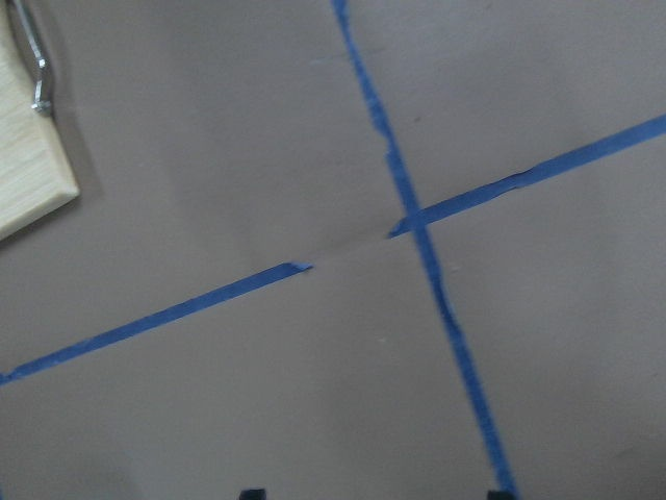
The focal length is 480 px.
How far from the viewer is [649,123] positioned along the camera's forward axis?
268mm

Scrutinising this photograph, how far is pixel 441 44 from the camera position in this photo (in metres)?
0.291

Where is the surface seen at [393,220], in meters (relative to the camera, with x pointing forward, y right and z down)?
(0.305, 0.038, -0.018)

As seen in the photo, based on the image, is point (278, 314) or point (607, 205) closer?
point (607, 205)

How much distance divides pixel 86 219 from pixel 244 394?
0.174 metres

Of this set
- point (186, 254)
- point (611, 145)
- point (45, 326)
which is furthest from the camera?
point (45, 326)

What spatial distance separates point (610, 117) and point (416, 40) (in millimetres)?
120

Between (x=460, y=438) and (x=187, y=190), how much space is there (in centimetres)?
24.5

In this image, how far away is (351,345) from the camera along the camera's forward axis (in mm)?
317

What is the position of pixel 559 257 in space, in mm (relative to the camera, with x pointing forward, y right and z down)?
(283, 132, 6)

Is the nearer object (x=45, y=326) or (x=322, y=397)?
(x=322, y=397)

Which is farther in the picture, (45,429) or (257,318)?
(45,429)

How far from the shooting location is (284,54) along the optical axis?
0.314 m

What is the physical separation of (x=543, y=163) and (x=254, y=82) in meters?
0.190

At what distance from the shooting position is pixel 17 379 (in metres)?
0.384

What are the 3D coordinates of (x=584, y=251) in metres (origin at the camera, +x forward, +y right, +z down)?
(0.280, 0.145, 0.002)

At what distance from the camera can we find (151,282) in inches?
13.73

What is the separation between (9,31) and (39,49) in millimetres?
28

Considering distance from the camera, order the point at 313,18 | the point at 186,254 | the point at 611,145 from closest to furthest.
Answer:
the point at 611,145, the point at 313,18, the point at 186,254

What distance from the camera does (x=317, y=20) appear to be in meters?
0.308

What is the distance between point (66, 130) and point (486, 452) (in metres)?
0.369

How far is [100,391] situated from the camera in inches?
14.40

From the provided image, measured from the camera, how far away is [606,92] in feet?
0.891
